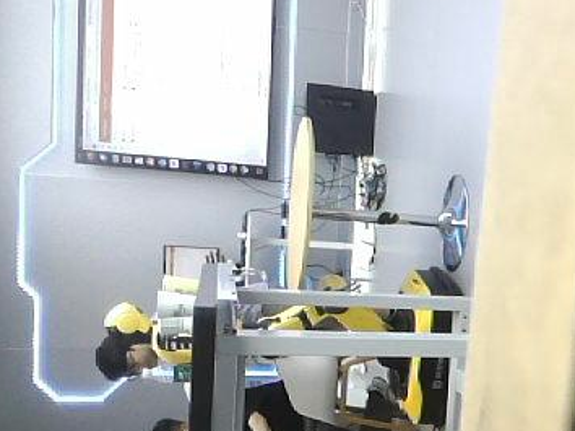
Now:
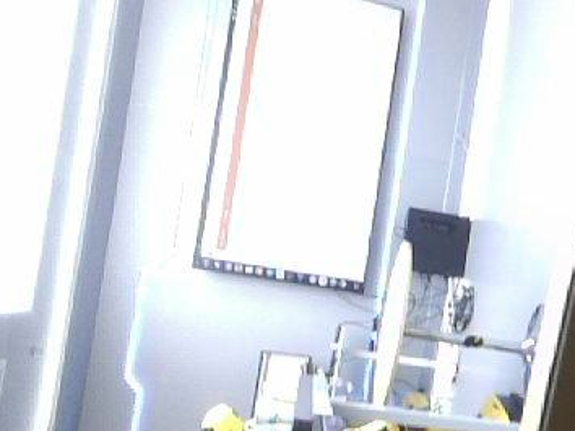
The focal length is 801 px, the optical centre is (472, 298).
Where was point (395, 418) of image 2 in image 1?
[312, 301]
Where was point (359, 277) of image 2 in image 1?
[261, 161]
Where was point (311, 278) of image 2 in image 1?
[208, 166]
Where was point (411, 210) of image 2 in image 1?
[310, 86]
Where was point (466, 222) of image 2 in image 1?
[371, 95]
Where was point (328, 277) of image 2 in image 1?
[228, 163]
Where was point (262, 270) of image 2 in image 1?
[153, 160]
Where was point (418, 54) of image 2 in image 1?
out of view
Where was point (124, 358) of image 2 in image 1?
[14, 264]
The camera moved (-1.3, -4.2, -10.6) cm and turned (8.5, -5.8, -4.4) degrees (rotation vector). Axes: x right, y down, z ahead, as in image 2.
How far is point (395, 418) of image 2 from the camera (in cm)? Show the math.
Same point in image 1: (312, 301)
Lens distortion: small
Corrected for the turn = (312, 301) rotated by (-8.5, 5.8, 4.4) degrees = (389, 411)
Parallax in y = 411 - 418 = -7 px, too small to triangulate
Estimated depth: about 332.5 cm
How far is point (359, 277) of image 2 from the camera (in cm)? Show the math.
Same point in image 1: (261, 161)
Lens distortion: small
Corrected for the turn = (261, 161) rotated by (-8.5, 5.8, 4.4) degrees = (354, 271)
Parallax in y = 271 - 277 = -6 px, too small to triangulate
Estimated depth: about 699.3 cm
